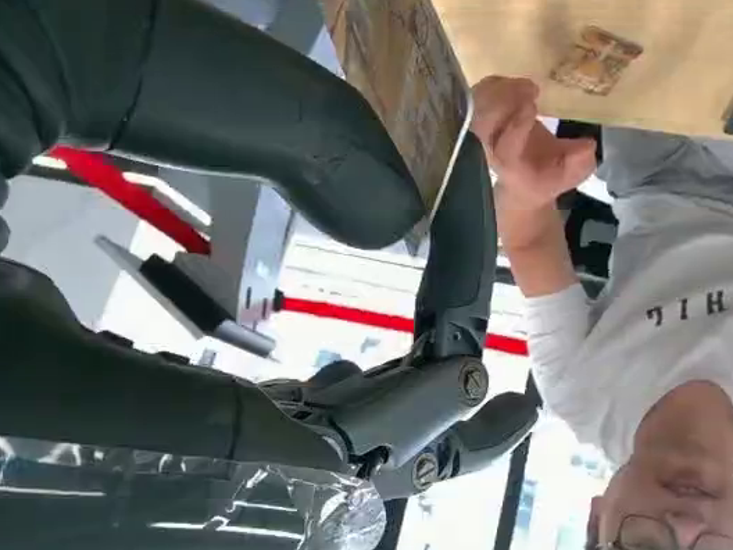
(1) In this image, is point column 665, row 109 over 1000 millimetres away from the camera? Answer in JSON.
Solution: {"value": false}
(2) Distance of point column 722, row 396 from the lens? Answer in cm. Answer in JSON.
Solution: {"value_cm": 66}
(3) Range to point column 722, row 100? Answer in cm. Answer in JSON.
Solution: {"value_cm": 52}
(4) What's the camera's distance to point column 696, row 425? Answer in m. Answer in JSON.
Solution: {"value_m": 0.64}
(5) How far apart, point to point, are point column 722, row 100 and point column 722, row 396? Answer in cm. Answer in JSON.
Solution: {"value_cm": 35}
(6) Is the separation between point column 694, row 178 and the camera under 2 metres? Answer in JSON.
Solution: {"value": true}
